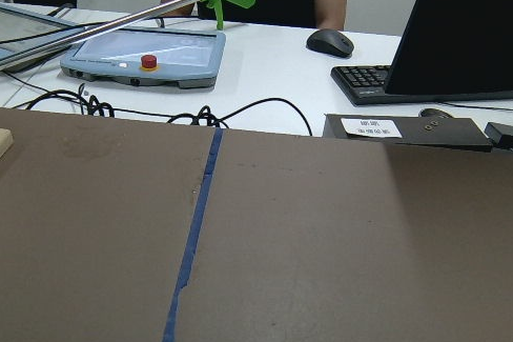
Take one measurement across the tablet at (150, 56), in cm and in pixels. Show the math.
Physical span ~ 29.8 cm
Edges: (65, 53), (220, 60)
Span in the image = sqrt((220 - 65)**2 + (60 - 53)**2) = 155 px
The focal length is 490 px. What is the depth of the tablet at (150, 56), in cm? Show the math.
Depth = focal length * physical span / span in the image = 490 * 29.8 / 155 = 94.2 cm
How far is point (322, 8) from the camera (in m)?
1.295
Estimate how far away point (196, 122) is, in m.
0.673
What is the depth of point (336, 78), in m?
0.971
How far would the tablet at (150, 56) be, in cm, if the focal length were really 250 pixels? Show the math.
Depth = focal length * physical span / span in the image = 250 * 29.8 / 155 = 48.1 cm
